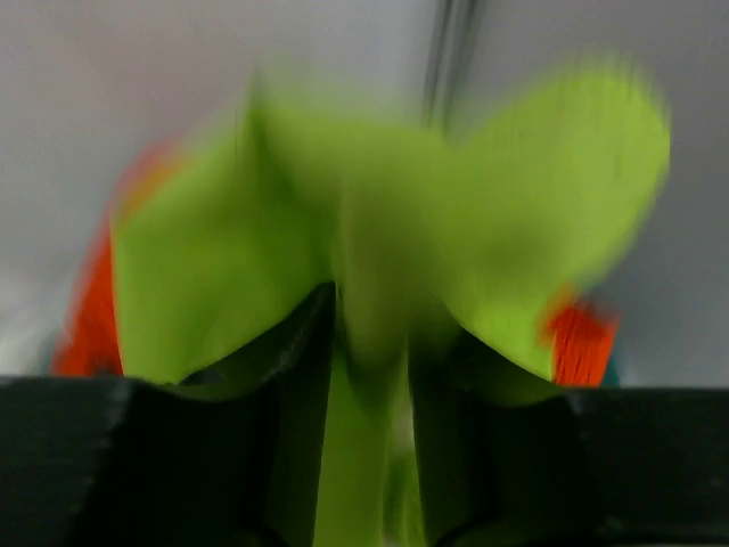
What's the length of the vector from the point at [456, 70] to the point at [82, 116]?
1. 1215 mm
2. 340 mm
3. 643 mm
Answer:
2. 340 mm
What's the length of the vector from the point at [464, 45] to the point at [37, 21]?
1. 91 mm
2. 341 mm
3. 176 mm
Answer:
2. 341 mm
What's the length of the vector from the point at [248, 54] to the point at [512, 34]?
1. 225 mm
2. 472 mm
Answer:
1. 225 mm
What is the distance between the camera and the point at [512, 34]?
1. 114 mm
2. 171 mm
3. 256 mm
4. 385 mm
Answer:
4. 385 mm
camera-to-point at [456, 70] minus camera-to-point at [82, 116]?
1. 79 mm
2. 152 mm
3. 41 mm
Answer:
2. 152 mm
Tell me if the point at [705, 107] is nearer to the camera than 200 mm.
1. Yes
2. No
Answer:
2. No
What is the depth value of the point at [464, 45]?
1. 711 mm
2. 259 mm
3. 430 mm
Answer:
3. 430 mm
